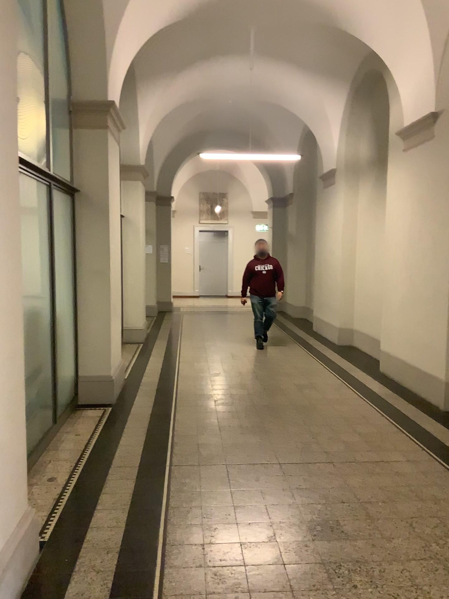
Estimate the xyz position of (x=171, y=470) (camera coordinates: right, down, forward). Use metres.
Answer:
(-0.38, 1.26, 3.54)

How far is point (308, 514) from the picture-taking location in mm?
2959

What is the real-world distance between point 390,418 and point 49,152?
3.87 m

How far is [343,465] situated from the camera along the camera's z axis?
143 inches

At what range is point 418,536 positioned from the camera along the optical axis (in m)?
2.77

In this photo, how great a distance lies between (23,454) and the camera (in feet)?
7.66

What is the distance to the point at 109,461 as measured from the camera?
3678 millimetres

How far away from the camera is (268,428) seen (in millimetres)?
4383

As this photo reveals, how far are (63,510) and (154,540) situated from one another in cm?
65

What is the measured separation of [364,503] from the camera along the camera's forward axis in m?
3.10

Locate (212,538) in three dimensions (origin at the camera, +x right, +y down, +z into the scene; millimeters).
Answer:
(-58, 1332, 2703)

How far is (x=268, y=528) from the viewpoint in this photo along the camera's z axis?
2.81 m

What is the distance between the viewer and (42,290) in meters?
4.13

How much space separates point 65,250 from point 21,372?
2.23 metres

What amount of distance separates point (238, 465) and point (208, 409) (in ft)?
4.21

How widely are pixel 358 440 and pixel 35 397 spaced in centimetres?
267

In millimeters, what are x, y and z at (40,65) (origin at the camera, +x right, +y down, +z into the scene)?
(-1430, -1768, 3869)
